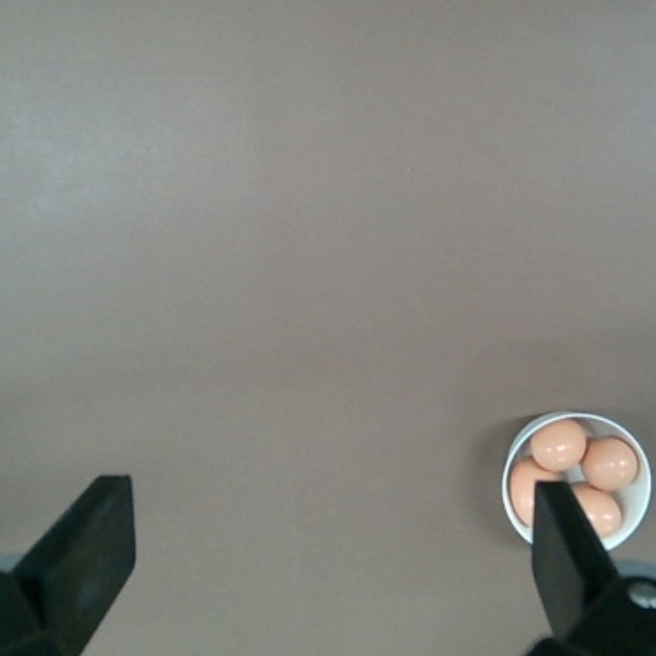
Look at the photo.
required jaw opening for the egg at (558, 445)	4.3cm.
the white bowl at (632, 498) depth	53.3cm.
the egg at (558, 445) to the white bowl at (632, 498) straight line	7.6cm.
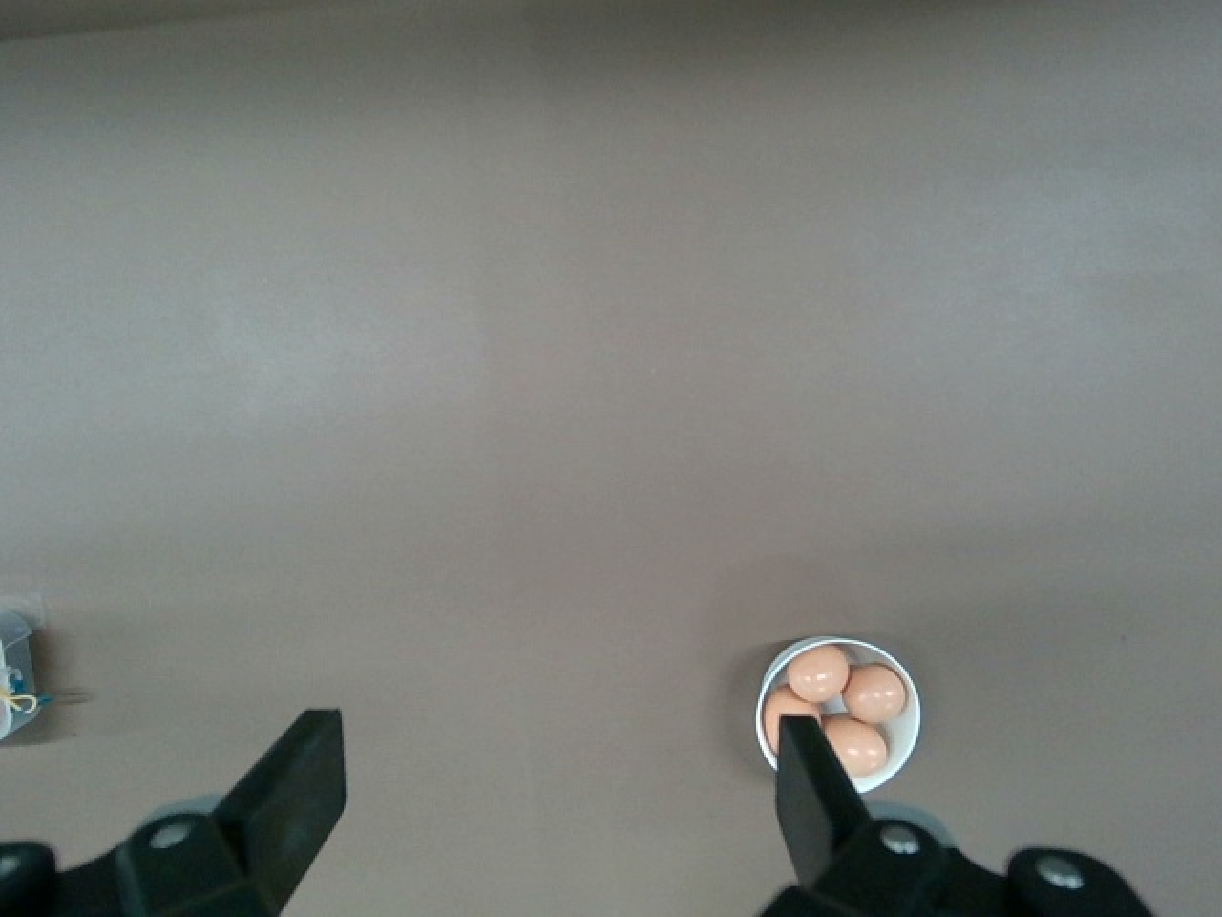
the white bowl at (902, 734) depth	52.5cm.
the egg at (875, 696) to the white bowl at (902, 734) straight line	4.0cm.
